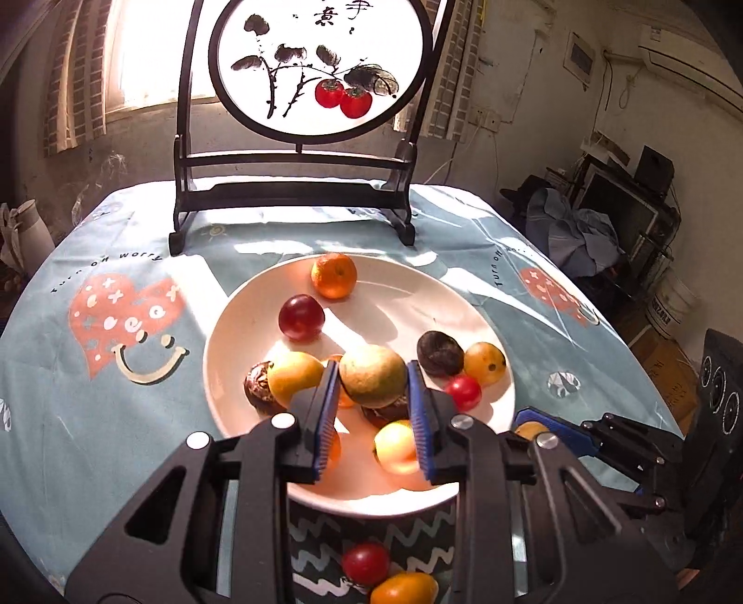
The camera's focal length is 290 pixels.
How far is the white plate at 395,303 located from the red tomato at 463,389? 129 mm
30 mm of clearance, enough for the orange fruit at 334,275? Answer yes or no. no
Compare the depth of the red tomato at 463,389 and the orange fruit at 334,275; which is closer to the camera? the red tomato
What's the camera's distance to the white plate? 310 mm
